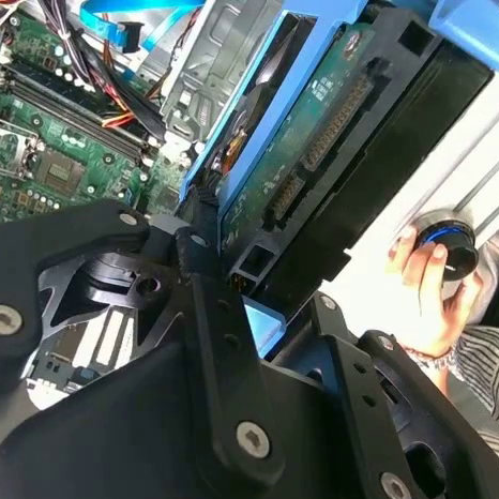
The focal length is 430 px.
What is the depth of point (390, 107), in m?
0.10
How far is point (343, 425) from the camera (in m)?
0.08
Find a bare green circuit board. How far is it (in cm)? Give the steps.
Position in the image: (285, 150)
Edge pixels: (225, 248), (365, 24)
Size in the image = sqrt((365 - 225)^2 + (248 - 24)^2) = 264 px
Actual size ≈ 6.9 cm
Distance from the camera = focal length * actual size / size in the image = 430 * 6.9 / 264 = 11.2 cm
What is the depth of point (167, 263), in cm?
11.6
